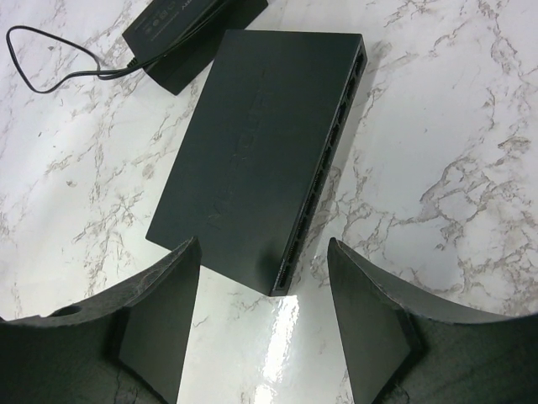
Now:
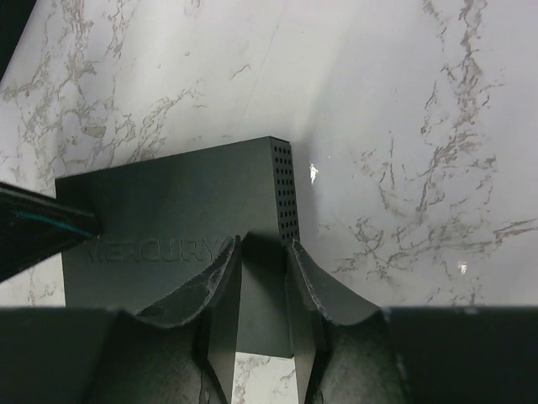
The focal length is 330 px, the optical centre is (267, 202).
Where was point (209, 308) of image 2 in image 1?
on the gripper
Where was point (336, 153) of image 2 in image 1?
out of view
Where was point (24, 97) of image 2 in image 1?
[105, 37]
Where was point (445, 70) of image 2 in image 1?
out of view
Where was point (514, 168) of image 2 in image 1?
out of view
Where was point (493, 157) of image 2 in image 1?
out of view
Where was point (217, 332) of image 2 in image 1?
on the gripper
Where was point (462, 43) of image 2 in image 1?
out of view
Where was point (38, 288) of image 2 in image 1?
[104, 175]
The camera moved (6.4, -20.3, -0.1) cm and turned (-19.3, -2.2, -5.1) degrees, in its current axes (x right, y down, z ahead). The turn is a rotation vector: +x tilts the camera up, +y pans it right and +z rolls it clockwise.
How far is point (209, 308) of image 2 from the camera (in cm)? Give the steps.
In image 1: it moves with the camera, so can't triangulate
Depth ≈ 7.6 cm
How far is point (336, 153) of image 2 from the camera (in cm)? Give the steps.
In image 1: out of view, so can't triangulate
Depth ≈ 15.8 cm
